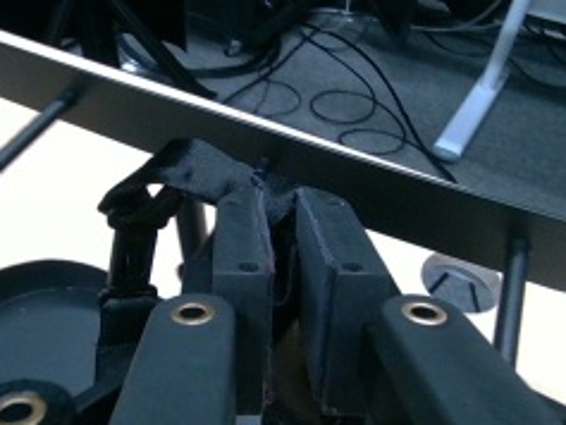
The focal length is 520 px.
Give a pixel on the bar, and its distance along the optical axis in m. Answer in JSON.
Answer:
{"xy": [208, 125], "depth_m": 0.130}

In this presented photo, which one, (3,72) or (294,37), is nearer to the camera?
(3,72)

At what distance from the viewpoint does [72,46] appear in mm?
1436

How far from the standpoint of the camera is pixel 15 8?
1239 mm

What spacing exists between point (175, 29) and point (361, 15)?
66.2 centimetres

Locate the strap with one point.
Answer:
(149, 196)

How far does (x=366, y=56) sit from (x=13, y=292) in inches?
60.99

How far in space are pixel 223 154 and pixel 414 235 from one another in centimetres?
5.4

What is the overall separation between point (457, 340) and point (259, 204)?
0.049 metres

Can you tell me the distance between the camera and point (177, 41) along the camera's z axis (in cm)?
162.2

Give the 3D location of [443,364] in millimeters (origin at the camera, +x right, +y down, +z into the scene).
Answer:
(19, 18, 63)

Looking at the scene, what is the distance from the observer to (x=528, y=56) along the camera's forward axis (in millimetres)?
1731

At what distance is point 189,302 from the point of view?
7.3 cm

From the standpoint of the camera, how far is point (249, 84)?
157.4 centimetres

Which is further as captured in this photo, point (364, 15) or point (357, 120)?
point (364, 15)

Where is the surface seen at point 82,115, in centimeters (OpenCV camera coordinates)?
(-6.4, -3.1, 15.9)

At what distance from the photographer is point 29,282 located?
12.17 inches

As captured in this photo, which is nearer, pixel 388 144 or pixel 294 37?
pixel 388 144

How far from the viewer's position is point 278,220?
0.363 feet
